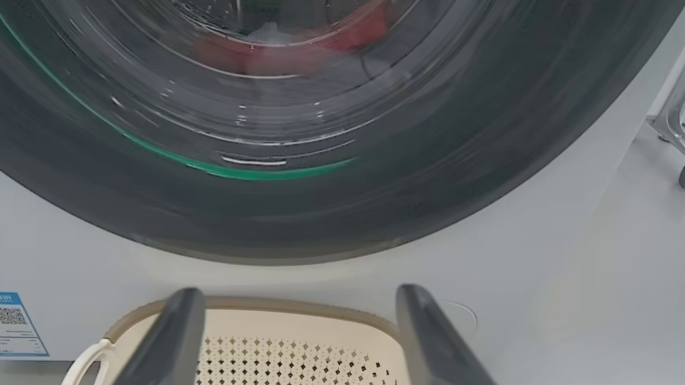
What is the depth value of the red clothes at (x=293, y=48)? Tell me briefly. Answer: Depth: 35.4 cm.
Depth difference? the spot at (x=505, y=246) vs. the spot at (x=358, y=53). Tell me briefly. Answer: Approximately 9.6 cm.
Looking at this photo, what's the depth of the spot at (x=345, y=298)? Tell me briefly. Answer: 45.2 cm, roughly.
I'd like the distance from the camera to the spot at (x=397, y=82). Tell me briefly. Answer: Looks like 35.1 cm.
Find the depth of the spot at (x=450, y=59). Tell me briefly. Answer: It's 33.9 cm away.
